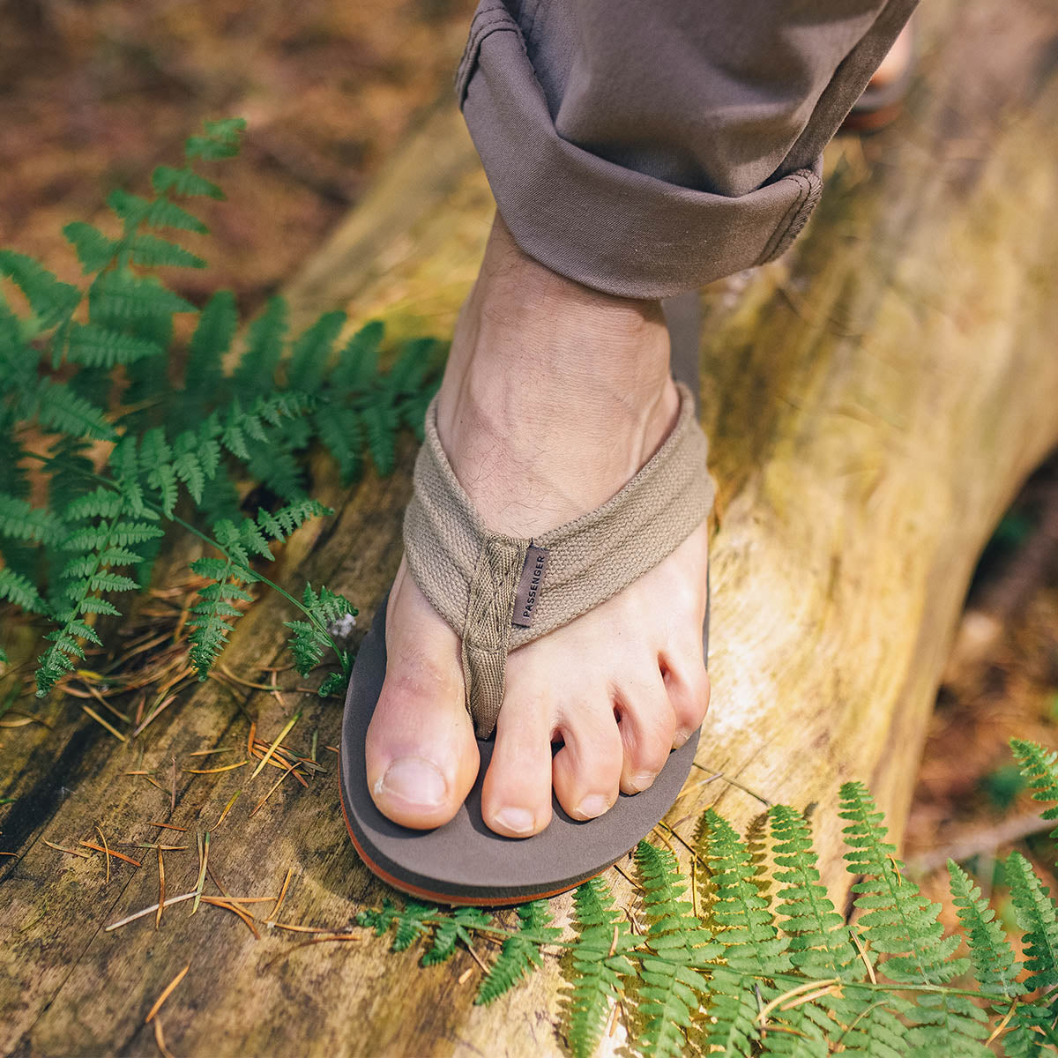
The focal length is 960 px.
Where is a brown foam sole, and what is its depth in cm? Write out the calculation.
Location: (469, 838)
Edge pixels: (342, 787), (628, 851)
Span in pixels = √((628 − 342)² + (851 − 787)²) = 293 px
Physical span ≈ 8.5 cm
Distance from the camera = focal length × physical span / span in pixels = 960 × 8.5 / 293 = 27.8 cm
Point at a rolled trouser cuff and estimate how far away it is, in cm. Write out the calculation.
Location: (608, 195)
Edge pixels: (456, 86), (763, 261)
Span in pixels = √((763 − 456)² + (261 − 86)²) = 353 px
Physical span ≈ 10.3 cm
Distance from the camera = focal length × physical span / span in pixels = 960 × 10.3 / 353 = 28.0 cm
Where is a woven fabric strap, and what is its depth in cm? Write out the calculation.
Location: (544, 561)
Edge pixels: (433, 605), (705, 475)
Span in pixels = √((705 − 433)² + (605 − 475)²) = 301 px
Physical span ≈ 9.6 cm
Distance from the camera = focal length × physical span / span in pixels = 960 × 9.6 / 301 = 30.6 cm
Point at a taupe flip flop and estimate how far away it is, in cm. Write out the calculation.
Location: (488, 642)
Edge pixels: (433, 900), (674, 321)
Span in pixels = √((674 − 433)² + (900 − 321)²) = 627 px
Physical span ≈ 19.5 cm
Distance from the camera = focal length × physical span / span in pixels = 960 × 19.5 / 627 = 29.9 cm
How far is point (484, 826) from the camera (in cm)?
28.5
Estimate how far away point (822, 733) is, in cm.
33.6
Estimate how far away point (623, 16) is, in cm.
24.0
